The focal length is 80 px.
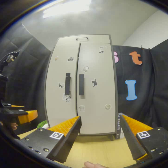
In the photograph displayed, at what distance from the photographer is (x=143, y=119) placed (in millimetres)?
752

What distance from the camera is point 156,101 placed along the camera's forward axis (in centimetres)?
67.7

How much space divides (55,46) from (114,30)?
6.399 ft

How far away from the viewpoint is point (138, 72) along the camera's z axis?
2.794 feet

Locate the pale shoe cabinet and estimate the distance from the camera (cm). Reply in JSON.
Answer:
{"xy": [93, 107], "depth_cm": 46.4}

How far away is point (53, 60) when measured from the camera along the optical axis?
56.0 centimetres

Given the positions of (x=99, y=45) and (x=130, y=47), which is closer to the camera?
(x=99, y=45)

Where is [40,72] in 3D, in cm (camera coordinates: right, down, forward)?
(-66.3, -18.8, 97.2)

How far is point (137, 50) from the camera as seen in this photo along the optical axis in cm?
89.7

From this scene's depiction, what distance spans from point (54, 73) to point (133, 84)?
0.94 meters

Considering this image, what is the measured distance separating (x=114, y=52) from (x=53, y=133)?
1.22 metres

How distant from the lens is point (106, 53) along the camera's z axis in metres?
0.52

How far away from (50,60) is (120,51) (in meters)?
1.01

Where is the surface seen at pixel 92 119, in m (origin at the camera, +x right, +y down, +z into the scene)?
(0.046, 0.265, 0.448)

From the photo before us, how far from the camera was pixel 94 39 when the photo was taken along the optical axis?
0.57m

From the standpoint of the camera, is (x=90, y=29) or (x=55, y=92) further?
(x=90, y=29)

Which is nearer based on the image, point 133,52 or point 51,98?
point 51,98

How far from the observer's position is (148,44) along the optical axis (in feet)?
2.87
